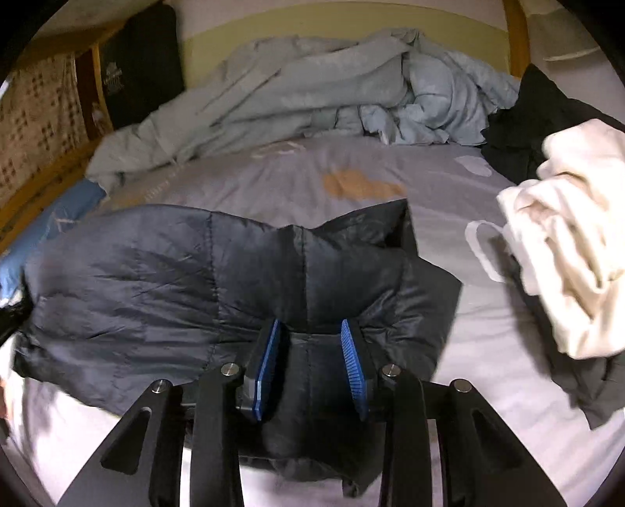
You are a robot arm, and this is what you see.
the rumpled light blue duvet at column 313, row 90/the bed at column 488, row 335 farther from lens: rumpled light blue duvet
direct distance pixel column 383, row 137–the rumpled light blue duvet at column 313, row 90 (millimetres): 213
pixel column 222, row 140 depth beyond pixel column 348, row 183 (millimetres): 225
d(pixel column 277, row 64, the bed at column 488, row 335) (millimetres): 681
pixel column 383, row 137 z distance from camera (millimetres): 530
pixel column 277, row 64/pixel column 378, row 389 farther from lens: pixel column 277, row 64
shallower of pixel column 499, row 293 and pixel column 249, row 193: pixel column 499, row 293
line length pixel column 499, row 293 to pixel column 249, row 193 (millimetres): 390
